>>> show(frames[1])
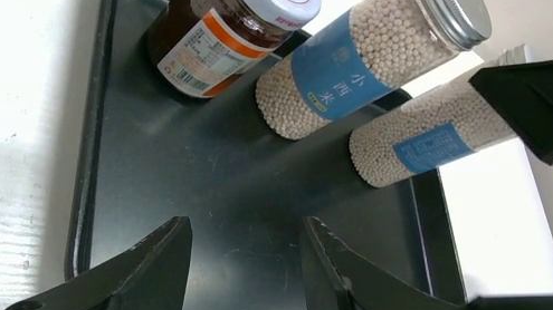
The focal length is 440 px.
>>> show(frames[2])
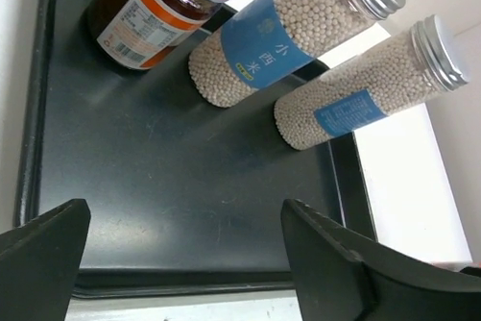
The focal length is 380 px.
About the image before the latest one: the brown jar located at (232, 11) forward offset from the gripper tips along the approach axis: 4.7 inches.
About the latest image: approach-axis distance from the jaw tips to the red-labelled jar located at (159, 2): 4.7 inches.
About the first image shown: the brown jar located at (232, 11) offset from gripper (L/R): Left 0.3 inches.
